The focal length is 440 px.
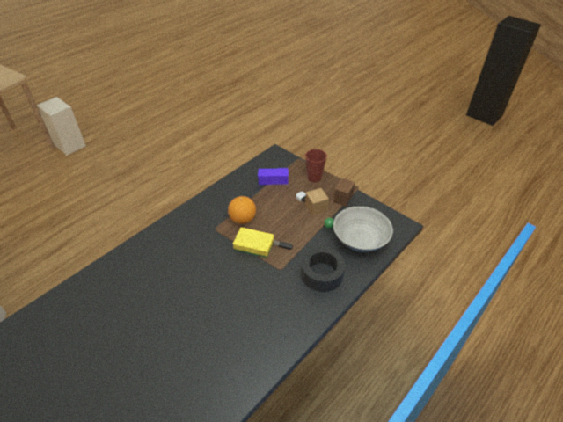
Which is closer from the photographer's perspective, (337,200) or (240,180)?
(337,200)

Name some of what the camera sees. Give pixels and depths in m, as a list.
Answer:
- block (273,176): 1.415 m
- cube (317,201): 1.308 m
- bowl (362,229): 1.299 m

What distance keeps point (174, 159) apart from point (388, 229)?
1.626 m

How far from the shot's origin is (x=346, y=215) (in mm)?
1296

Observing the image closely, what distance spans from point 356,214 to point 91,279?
0.765m

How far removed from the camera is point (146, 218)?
7.234ft

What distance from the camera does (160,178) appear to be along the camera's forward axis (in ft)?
7.955

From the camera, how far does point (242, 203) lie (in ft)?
4.162

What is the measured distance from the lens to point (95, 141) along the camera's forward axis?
2658 millimetres

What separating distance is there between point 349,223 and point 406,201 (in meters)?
1.100

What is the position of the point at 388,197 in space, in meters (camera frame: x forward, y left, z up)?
(2.322, -0.567, 0.072)

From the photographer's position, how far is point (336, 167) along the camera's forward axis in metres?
2.496

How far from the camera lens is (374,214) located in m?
1.292

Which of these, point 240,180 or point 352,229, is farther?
point 240,180

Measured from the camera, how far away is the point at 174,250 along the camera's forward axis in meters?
1.244

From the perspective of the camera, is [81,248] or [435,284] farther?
[81,248]

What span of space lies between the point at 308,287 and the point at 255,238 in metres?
0.204

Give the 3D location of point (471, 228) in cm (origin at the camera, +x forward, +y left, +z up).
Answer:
(216.8, -93.8, -8.5)
